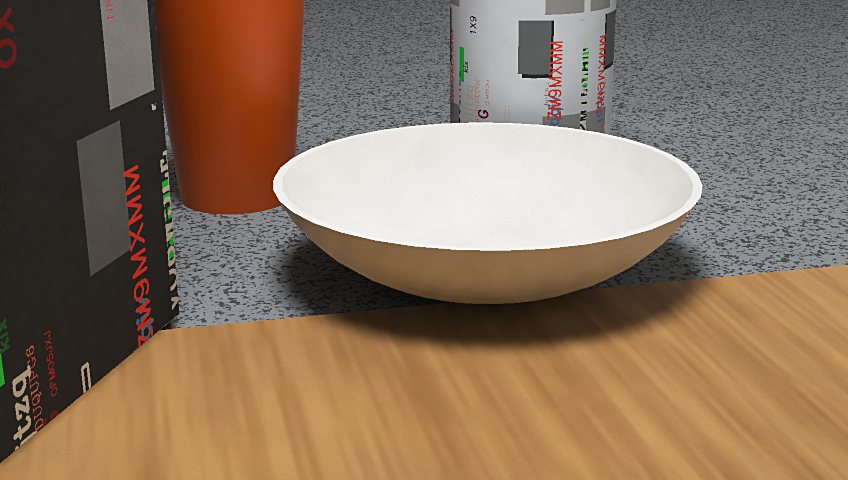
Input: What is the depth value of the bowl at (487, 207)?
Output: roughly 48.3cm
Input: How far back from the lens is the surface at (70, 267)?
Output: roughly 34.0cm
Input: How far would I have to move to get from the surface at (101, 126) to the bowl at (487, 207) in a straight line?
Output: roughly 17.7cm
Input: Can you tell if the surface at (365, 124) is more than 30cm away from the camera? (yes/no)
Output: yes
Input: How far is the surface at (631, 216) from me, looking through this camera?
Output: roughly 45.2cm
